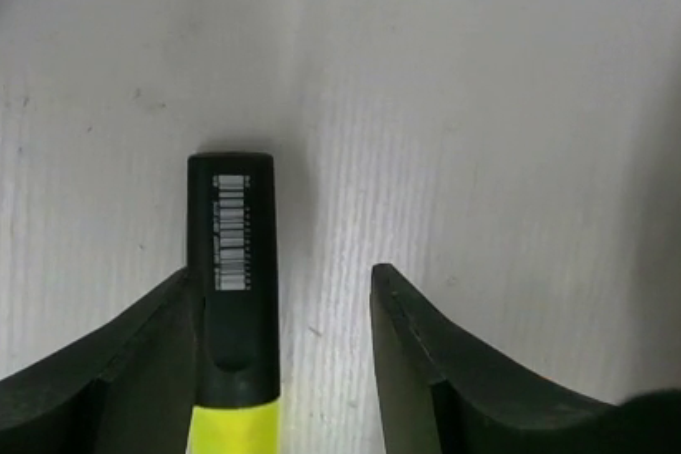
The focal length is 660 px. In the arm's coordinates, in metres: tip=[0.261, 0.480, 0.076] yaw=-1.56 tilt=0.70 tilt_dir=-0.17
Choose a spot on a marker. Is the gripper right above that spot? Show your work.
Marker: at (231, 183)
Spot straight below the gripper: (272, 240)
Gap right in the picture ≈ -0.012 m
Gap up in the picture ≈ 0.017 m
Picture right, in the arm's axes = (cos(yaw), sin(yaw)) = (cos(-1.56), sin(-1.56)) = (0.011, -1.000)
Picture up, in the arm's axes = (-sin(yaw), cos(yaw)) = (1.000, 0.011)
Move = gap right × picture right + gap up × picture up = -0.012 × (0.011, -1.000) + 0.017 × (1.000, 0.011) = (0.017, 0.012) m
Target = tip + move = (0.261, 0.480) + (0.017, 0.012) = (0.278, 0.492) m
Distance to move = √(0.017² + 0.012²) = 0.021 m
Lined up (within 0.02 m)? 0.021 ≥ 0.02, so no
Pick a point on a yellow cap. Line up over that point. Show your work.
Yellow cap: at (234, 446)
Spot straight below the gripper: (272, 240)
Gap right in the picture ≈ -0.014 m
Gap up in the picture ≈ -0.060 m
Picture right, in the arm's axes = (cos(yaw), sin(yaw)) = (cos(-1.56), sin(-1.56)) = (0.011, -1.000)
Picture up, in the arm's axes = (-sin(yaw), cos(yaw)) = (1.000, 0.011)
Move = gap right × picture right + gap up × picture up = -0.014 × (0.011, -1.000) + (-0.060) × (1.000, 0.011) = (-0.060, 0.013) m
Target = tip + move = (0.261, 0.480) + (-0.060, 0.013) = (0.201, 0.493) m
Distance to move = √((-0.060)² + 0.013²) = 0.061 m
Lined up already (within 0.02 m)? 0.061 ≥ 0.02, so no
